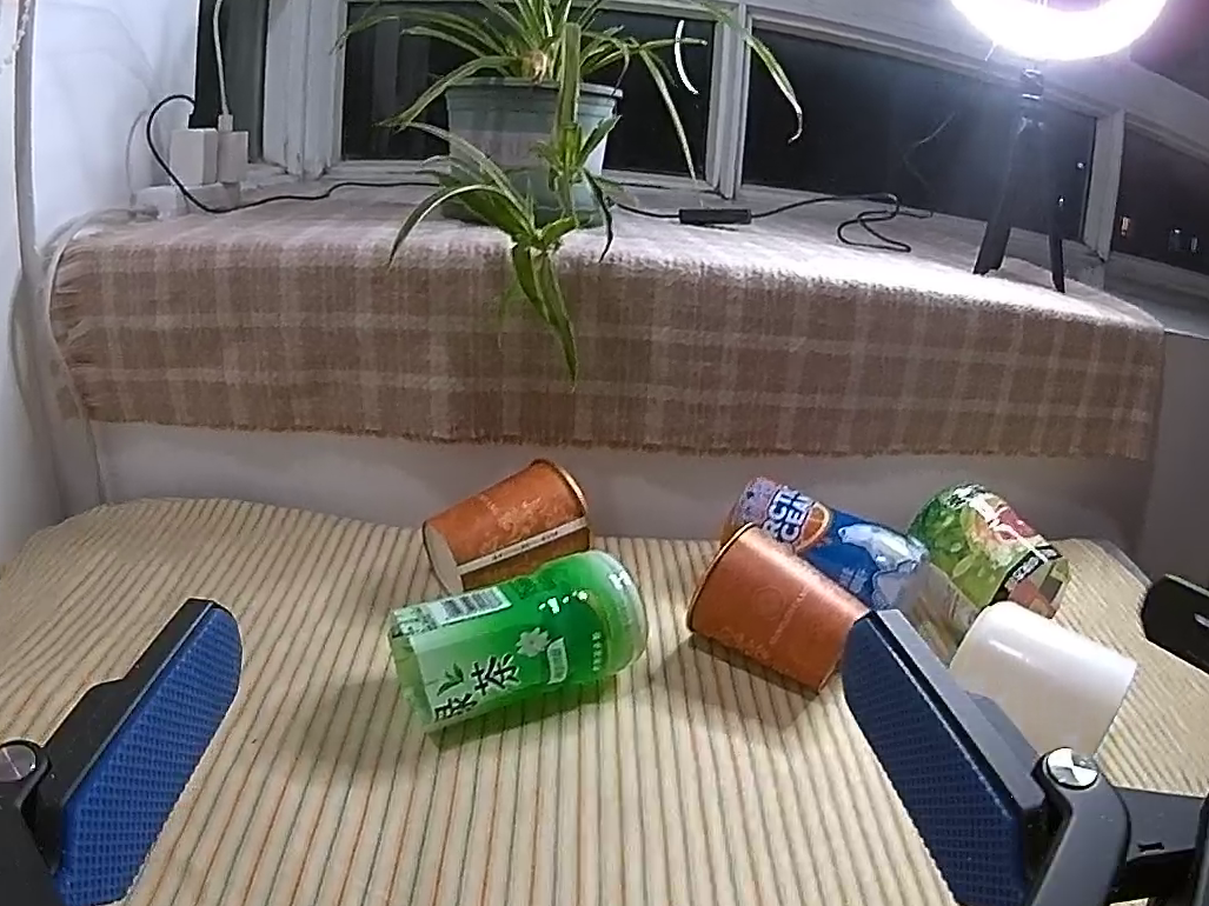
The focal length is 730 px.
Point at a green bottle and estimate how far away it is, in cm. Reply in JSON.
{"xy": [563, 625], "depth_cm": 32.6}
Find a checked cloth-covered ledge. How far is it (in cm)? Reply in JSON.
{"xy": [765, 338], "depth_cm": 46.7}
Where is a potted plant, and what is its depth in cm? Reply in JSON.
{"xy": [504, 93], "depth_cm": 52.3}
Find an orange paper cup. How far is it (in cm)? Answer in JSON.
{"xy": [765, 604], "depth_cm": 35.1}
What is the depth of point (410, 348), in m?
0.47
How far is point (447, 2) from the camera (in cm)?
110.6
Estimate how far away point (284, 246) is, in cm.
45.1
